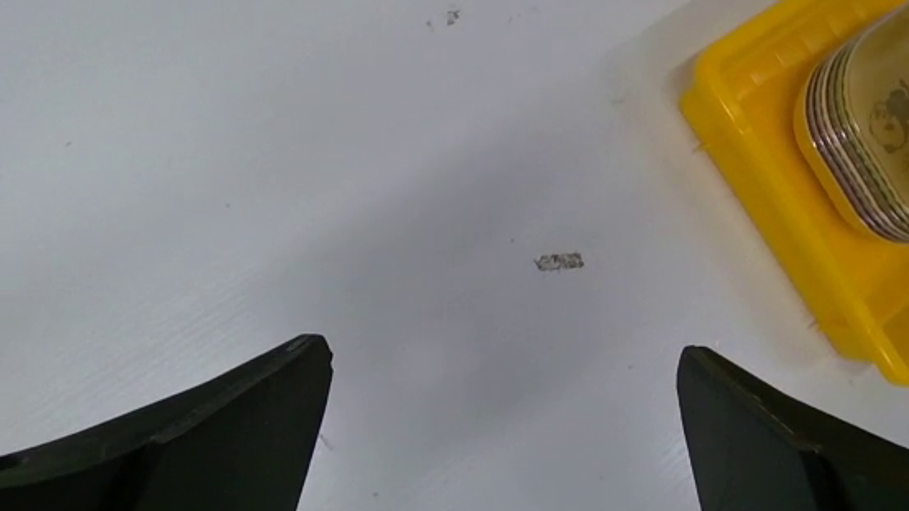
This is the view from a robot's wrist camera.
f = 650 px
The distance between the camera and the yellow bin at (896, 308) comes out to 468 millimetres.
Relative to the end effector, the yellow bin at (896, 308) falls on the right.
